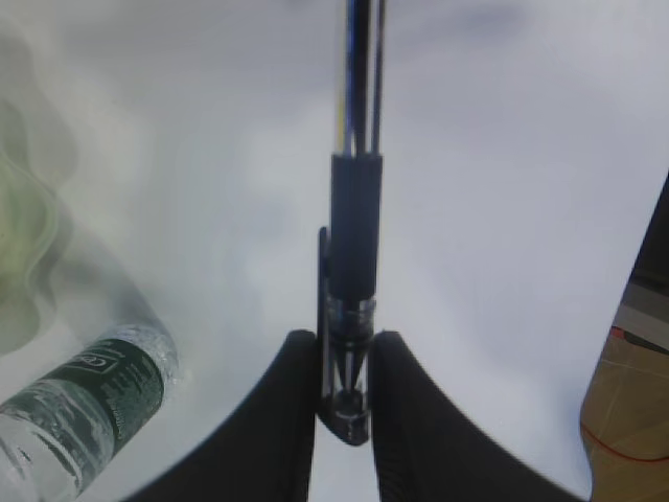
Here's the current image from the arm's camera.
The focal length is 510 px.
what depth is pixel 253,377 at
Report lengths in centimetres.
34.6 centimetres
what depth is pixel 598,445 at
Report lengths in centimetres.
105.1 centimetres
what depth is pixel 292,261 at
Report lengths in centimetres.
32.3 centimetres
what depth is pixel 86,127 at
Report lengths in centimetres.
32.5 centimetres
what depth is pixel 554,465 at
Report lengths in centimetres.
32.7 centimetres
